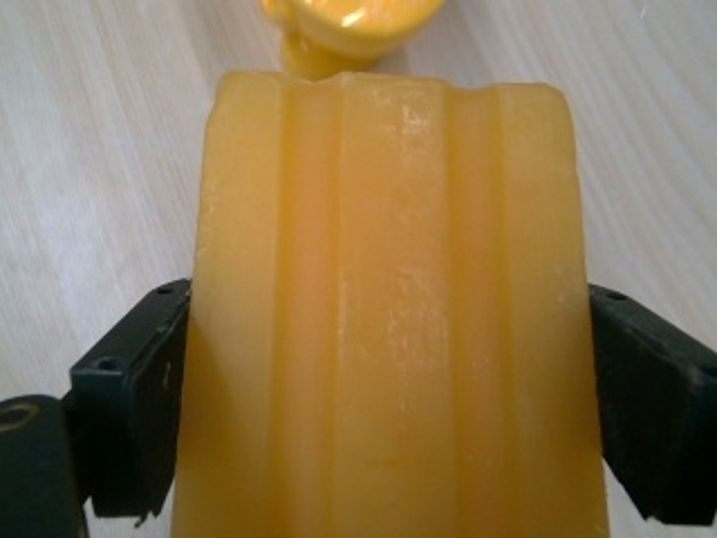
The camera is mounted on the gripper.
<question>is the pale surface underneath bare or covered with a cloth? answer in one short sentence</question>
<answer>the surface is bare, with no cloth on it.</answer>
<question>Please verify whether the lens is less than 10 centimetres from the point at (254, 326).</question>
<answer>yes</answer>
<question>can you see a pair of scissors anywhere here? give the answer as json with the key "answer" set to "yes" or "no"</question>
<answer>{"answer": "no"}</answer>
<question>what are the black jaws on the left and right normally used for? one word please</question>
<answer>gripping</answer>
